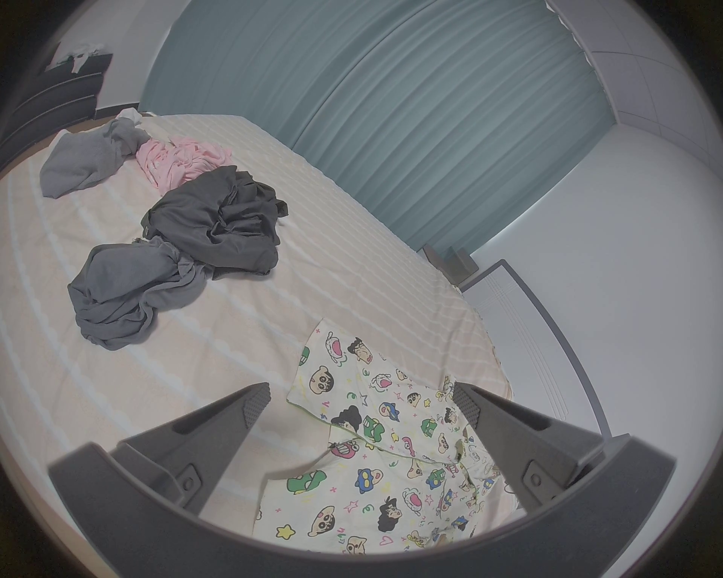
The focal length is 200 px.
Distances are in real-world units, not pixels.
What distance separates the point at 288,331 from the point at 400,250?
roughly 0.870 m
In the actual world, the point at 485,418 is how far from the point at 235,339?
roughly 0.296 m
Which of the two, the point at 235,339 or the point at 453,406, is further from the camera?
the point at 453,406
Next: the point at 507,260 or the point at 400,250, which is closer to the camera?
the point at 400,250
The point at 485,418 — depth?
roughly 0.063 m
